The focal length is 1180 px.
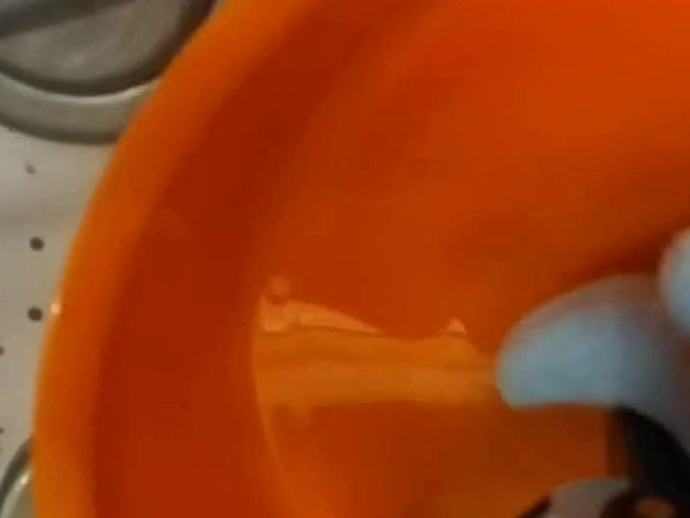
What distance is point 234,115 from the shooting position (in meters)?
0.146

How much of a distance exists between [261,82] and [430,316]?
0.059 metres

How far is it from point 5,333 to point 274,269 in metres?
0.045

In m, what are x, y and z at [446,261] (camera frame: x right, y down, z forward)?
(0.016, 0.000, 0.187)

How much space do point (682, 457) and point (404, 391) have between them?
0.064 meters

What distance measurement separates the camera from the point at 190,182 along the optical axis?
0.488 feet

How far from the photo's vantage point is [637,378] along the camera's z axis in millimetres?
153

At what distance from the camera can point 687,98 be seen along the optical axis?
178mm

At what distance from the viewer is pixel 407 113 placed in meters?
0.178

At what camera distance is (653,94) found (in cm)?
17.8

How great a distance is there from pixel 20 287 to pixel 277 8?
3.19 inches

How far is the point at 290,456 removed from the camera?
19.6 cm

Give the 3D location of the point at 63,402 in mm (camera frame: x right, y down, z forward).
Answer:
(-33, 18, 148)

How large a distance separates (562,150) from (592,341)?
36 mm

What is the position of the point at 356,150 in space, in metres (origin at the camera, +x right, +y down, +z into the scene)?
(0.002, -0.016, 0.179)

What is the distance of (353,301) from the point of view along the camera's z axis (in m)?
0.189

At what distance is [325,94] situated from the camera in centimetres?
16.9

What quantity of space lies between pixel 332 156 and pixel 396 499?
6.0cm
